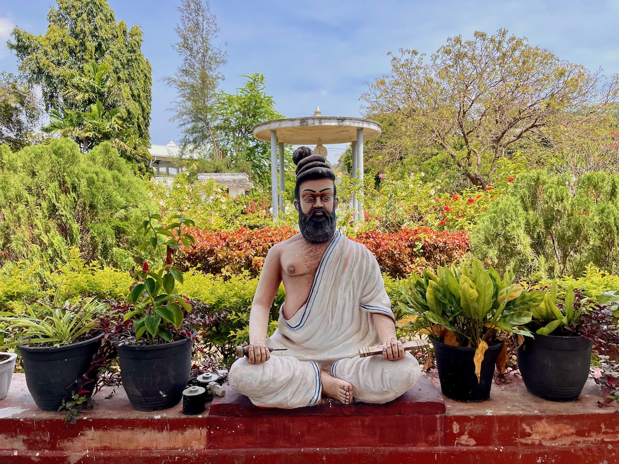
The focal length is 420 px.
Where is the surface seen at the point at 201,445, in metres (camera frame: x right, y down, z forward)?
(-0.53, 1.05, 2.07)

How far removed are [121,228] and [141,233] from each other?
20 centimetres

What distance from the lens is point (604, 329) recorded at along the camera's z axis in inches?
82.0

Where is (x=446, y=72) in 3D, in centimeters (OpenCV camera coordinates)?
(423, -491, 1302)

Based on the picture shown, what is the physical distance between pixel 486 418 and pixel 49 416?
2.18 metres

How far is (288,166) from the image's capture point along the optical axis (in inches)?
919

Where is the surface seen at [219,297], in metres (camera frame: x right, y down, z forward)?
(-0.65, 0.47, 3.03)

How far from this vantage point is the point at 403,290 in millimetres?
2473

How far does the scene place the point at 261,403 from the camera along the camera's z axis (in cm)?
201

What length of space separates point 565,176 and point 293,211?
4.44 meters

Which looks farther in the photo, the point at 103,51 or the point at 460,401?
the point at 103,51

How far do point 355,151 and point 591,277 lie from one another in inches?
285

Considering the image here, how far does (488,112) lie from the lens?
12.7m

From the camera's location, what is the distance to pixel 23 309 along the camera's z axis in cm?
294

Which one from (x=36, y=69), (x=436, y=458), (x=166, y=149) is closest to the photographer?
(x=436, y=458)

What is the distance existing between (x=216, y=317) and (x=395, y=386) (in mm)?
1349

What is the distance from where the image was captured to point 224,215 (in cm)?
988

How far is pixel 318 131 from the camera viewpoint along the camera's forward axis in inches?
379

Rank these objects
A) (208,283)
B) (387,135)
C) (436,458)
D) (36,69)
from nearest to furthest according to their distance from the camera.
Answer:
(436,458) → (208,283) → (387,135) → (36,69)

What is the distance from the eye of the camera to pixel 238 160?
85.8 ft

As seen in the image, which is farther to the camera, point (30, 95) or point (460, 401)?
point (30, 95)

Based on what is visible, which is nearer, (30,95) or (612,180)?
(612,180)

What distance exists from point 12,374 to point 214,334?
3.93 feet
